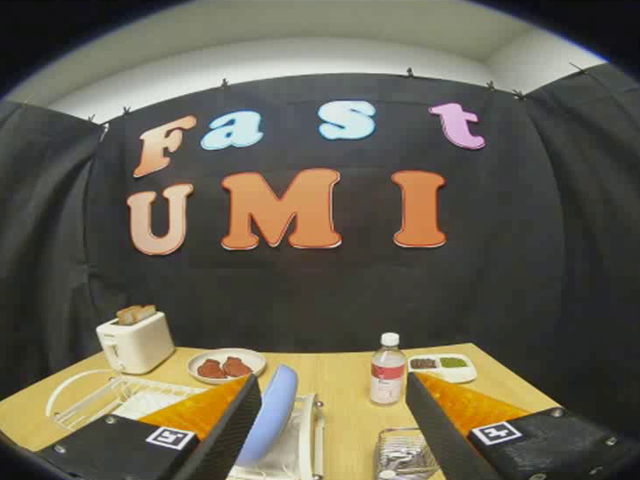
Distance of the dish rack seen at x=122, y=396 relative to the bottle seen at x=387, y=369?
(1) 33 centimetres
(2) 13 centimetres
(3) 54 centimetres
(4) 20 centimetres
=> 3
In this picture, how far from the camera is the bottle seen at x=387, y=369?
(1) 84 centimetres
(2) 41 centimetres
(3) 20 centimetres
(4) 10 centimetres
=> 2
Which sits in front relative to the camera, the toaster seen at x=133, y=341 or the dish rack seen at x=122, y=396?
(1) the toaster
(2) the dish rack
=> 2
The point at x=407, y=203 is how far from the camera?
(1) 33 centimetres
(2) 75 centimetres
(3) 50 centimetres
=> 2
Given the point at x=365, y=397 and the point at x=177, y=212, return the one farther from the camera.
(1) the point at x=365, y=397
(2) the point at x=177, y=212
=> 2
